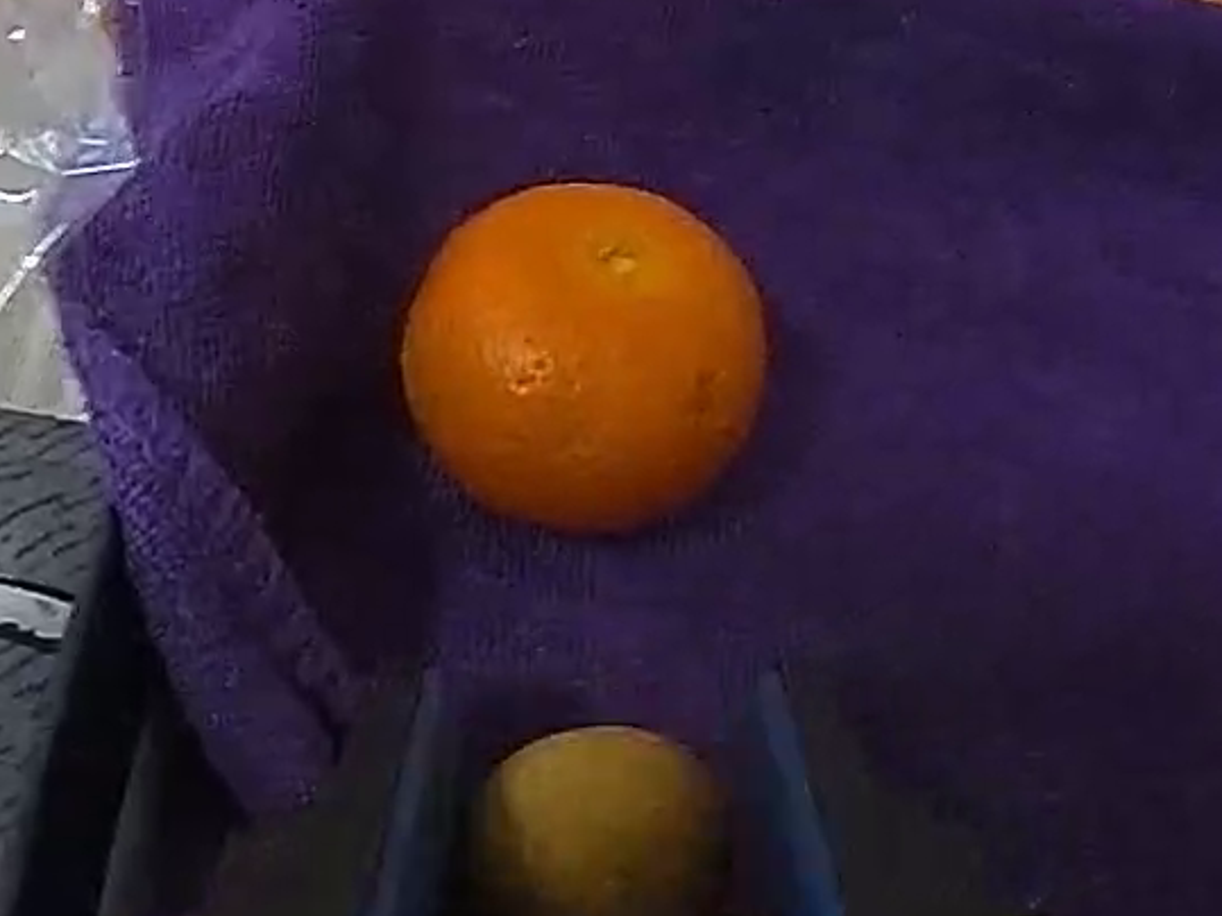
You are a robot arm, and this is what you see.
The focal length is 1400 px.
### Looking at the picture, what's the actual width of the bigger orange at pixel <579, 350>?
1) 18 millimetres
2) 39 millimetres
2) 39 millimetres

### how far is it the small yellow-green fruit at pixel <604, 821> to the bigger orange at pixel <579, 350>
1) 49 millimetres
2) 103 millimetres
1) 49 millimetres

